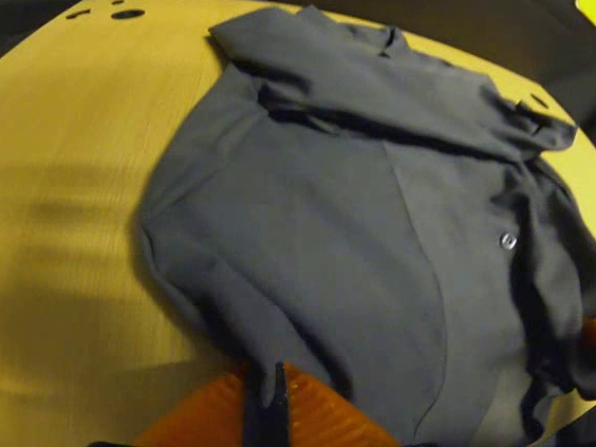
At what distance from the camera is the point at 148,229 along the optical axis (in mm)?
197

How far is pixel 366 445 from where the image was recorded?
0.257ft

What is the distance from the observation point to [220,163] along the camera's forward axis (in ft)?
0.799

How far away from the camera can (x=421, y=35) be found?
56.6 cm

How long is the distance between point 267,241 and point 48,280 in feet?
0.477

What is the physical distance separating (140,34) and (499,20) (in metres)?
0.665

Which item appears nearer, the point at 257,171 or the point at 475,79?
the point at 257,171

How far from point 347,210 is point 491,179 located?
0.189 meters

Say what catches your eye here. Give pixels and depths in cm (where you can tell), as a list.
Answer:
- yellow wooden table (15, 255): 16.5 cm
- small button (507, 240)
- sleeve (374, 96)
- dark grey shirt (353, 234): 23.6 cm

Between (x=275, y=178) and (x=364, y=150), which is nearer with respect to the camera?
(x=275, y=178)

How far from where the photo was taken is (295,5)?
500 millimetres

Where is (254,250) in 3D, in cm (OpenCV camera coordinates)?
(-2.7, 1.9, 20.8)

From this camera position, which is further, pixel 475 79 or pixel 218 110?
pixel 475 79

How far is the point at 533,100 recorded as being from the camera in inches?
22.43

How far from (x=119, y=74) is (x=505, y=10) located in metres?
0.694

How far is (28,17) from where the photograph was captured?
1.174 feet

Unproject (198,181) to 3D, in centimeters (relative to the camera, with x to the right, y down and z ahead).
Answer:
(-7.0, -3.4, 22.8)

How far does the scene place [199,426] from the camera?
0.278 ft
